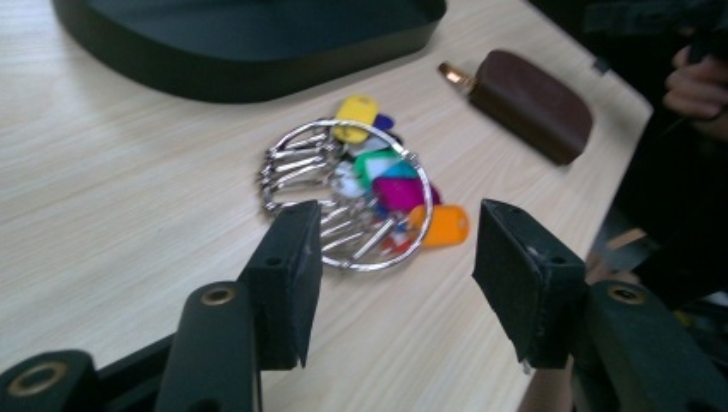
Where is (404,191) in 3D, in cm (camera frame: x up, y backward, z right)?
(0.8, -19.7, 2.1)

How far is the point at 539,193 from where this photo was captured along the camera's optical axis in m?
0.273

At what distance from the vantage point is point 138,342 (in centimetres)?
12.8

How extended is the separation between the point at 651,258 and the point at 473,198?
0.371 meters

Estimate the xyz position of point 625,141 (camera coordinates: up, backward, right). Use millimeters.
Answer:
(68, -390, 276)

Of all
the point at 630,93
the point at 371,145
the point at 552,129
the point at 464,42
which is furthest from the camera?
the point at 630,93

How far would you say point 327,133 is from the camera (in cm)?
21.0

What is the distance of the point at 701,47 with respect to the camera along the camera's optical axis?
1.034ft

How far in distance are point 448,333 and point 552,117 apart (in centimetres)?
20.2

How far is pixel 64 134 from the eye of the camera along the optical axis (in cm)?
15.7

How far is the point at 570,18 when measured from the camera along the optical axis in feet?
1.712

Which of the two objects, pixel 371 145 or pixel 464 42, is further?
pixel 464 42

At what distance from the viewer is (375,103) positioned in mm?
235

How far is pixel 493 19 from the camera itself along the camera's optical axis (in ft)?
1.415

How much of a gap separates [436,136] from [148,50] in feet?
0.580

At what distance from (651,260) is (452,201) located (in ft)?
1.274

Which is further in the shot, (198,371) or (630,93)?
(630,93)

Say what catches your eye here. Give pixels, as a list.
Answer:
- key ring (361, 194)
